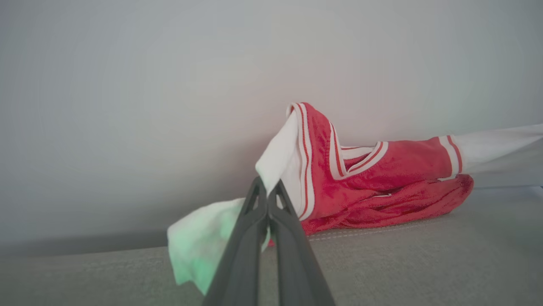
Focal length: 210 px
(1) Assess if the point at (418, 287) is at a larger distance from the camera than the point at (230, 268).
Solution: Yes.
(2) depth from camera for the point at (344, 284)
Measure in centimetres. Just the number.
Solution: 16.9
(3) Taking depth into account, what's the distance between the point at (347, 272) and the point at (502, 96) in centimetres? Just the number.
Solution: 33.7
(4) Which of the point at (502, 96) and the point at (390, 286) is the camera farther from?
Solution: point at (502, 96)
